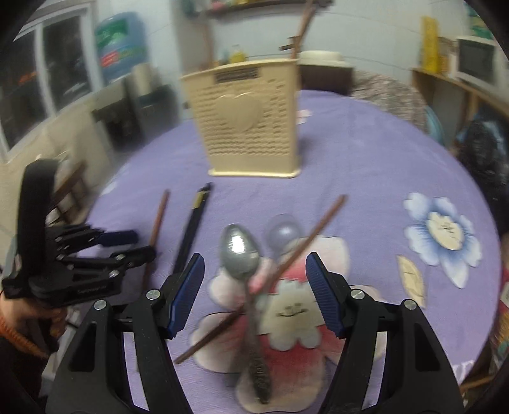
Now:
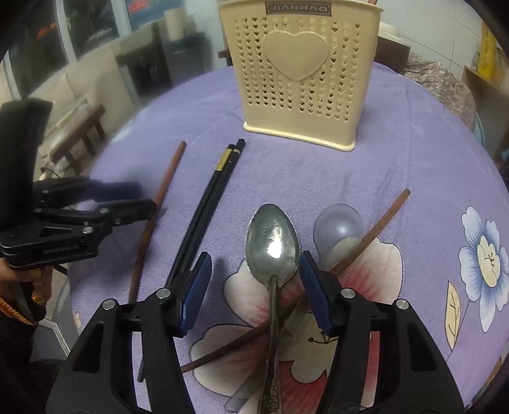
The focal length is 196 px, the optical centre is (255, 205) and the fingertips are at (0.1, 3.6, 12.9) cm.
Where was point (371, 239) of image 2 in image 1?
[314, 236]
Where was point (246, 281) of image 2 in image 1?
[224, 280]
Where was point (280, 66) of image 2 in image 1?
[229, 122]
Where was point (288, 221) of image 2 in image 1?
[249, 234]
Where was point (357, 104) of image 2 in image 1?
[292, 140]
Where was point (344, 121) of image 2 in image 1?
[285, 155]
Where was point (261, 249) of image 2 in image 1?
[230, 256]
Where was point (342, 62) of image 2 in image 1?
[273, 112]
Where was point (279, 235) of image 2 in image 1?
[241, 243]
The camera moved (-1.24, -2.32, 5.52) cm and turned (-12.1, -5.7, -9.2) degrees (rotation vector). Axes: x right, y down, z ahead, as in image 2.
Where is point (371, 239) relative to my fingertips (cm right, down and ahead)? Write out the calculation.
In image 1: (314, 236)
Lens distortion: too large to triangulate
Depth ≈ 12.7 cm
Right of the camera ≈ 8.8 cm
Down from the camera ≈ 2.5 cm
Offset = (right, down, depth) - fingertips = (8.8, 2.5, 12.7) - (0.1, 3.6, 12.9) = (8.7, -1.1, -0.2) cm
If I closed now, would that point be between the fingertips? no
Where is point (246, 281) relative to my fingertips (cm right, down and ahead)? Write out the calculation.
In image 1: (224, 280)
Lens distortion: small
Corrected for the turn = (224, 280) rotated by (12.1, 5.7, 9.2) degrees = (237, 231)
Shift in y = 231 - 281 = -50 px
Pixels from centre = 231 - 205 = 26 px
Depth = (focal length · move down - pixels from centre · move ahead) / shift = (196 · (-2.32) - 26 · 5.52) / (-50) = (-454.72 - 143.52) / (-50) = -598.24 / (-50) = 12.0 cm
Right of the camera ≈ -0.5 cm
Down from the camera ≈ 4.9 cm
Offset = (right, down, depth) - fingertips = (-0.5, 4.9, 12.0) - (0.1, 3.6, 12.9) = (-0.6, 1.3, -0.9) cm
If I closed now, would that point be between the fingertips? yes
